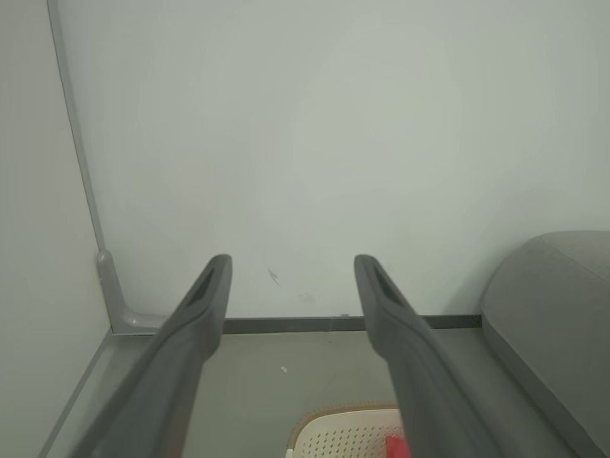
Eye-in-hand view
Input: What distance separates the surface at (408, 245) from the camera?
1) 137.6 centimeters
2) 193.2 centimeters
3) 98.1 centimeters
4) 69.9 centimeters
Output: 4
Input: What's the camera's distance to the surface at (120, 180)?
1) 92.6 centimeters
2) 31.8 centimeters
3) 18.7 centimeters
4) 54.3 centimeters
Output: 4
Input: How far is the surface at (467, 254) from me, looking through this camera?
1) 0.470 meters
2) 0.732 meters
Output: 2
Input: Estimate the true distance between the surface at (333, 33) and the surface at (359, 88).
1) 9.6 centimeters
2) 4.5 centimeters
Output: 1
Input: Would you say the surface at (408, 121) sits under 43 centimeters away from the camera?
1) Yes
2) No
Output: 2
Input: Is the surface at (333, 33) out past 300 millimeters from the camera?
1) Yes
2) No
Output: 1
